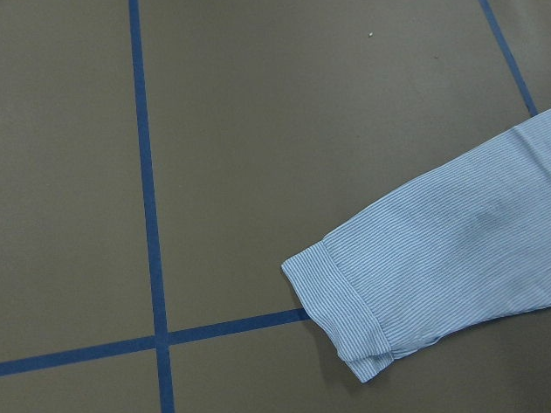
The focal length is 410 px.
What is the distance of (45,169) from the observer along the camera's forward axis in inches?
14.26

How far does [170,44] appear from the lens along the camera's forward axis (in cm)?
41.7

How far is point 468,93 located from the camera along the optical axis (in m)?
0.427

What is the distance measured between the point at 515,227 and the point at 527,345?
4.14 inches

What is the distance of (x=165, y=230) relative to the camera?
35.3cm

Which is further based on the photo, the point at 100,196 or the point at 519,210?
the point at 519,210

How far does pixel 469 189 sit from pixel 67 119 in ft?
1.260

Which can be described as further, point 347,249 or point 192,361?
point 347,249

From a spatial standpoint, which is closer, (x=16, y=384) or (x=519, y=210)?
(x=16, y=384)

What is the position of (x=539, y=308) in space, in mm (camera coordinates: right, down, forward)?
(232, 90, 354)

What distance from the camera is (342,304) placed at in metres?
0.334

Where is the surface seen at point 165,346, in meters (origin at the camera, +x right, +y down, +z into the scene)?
(-0.087, 0.111, 0.322)

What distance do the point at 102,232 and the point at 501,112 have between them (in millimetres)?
410

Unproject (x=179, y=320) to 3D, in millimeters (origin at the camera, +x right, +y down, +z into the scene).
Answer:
(-78, 92, 329)

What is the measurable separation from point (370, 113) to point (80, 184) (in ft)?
0.928

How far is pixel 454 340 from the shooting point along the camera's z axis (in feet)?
1.122

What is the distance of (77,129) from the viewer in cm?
37.8

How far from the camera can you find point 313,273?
0.347m

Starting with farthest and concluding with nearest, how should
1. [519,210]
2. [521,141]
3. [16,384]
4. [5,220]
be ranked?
1. [521,141]
2. [519,210]
3. [5,220]
4. [16,384]

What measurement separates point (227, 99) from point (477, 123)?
0.839ft

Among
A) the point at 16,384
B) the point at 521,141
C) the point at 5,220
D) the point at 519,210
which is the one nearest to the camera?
the point at 16,384

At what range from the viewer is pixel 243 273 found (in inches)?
13.61

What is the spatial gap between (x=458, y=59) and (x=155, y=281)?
38.6 cm
